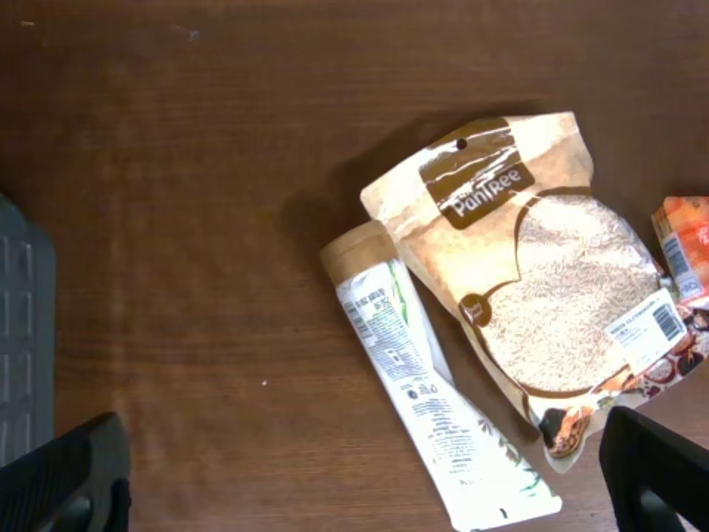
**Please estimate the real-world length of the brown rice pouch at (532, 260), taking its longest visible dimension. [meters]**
0.223

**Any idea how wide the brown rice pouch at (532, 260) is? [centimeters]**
13.0

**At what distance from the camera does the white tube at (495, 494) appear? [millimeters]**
301

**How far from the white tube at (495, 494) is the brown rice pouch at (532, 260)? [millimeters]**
154

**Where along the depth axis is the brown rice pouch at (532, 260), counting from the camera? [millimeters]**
330

